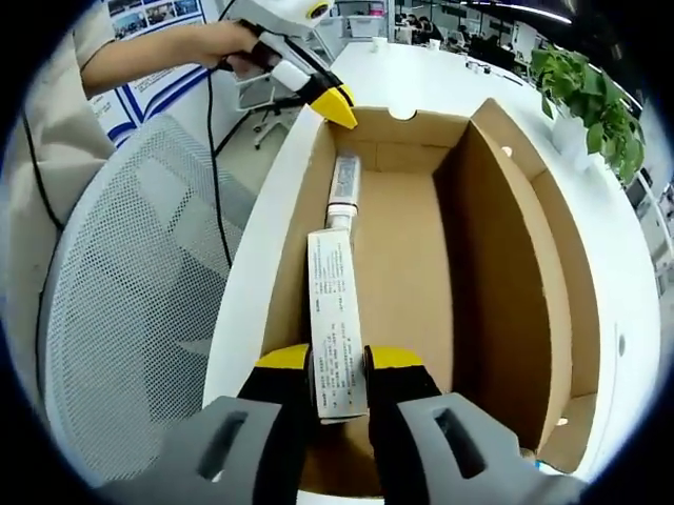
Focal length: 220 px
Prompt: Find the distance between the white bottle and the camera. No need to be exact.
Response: 202 millimetres

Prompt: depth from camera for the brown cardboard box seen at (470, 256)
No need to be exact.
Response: 180 millimetres

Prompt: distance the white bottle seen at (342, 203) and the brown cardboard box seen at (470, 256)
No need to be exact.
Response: 130 millimetres

